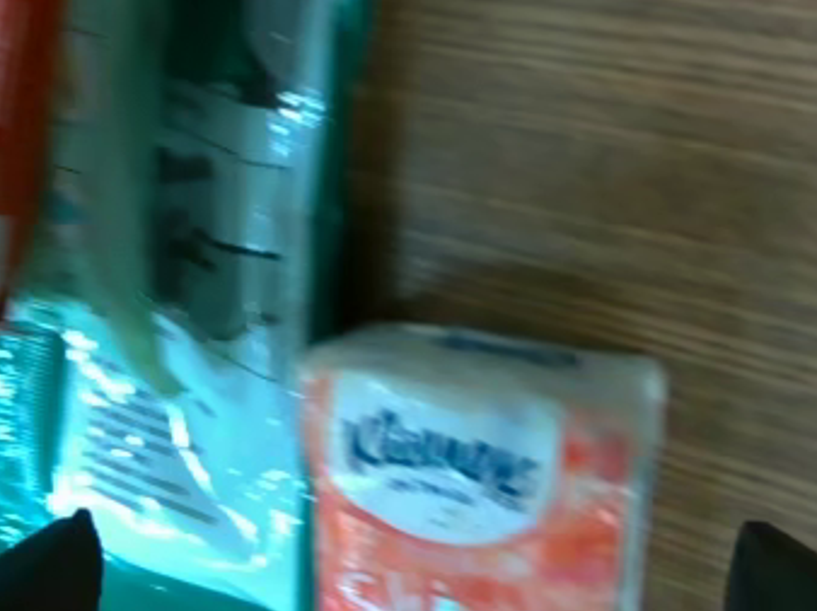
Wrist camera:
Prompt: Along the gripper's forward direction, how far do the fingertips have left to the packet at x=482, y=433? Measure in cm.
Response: Around 2.1 cm.

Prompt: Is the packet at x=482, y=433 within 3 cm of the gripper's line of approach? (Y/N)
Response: Y.

